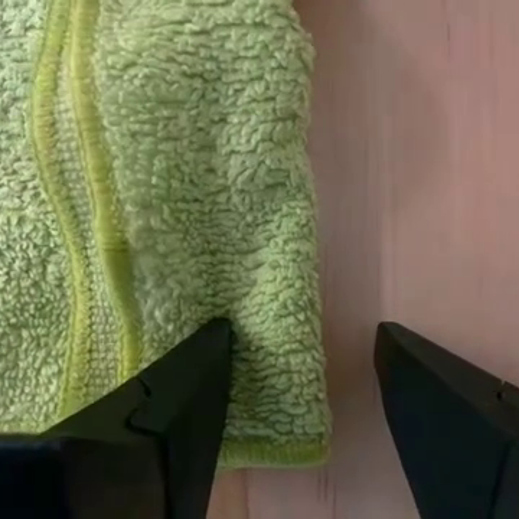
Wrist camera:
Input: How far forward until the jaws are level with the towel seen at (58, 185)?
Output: 0.3 inches
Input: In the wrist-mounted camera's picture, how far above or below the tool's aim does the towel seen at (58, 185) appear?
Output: 1.4 inches up
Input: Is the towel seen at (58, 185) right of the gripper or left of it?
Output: left
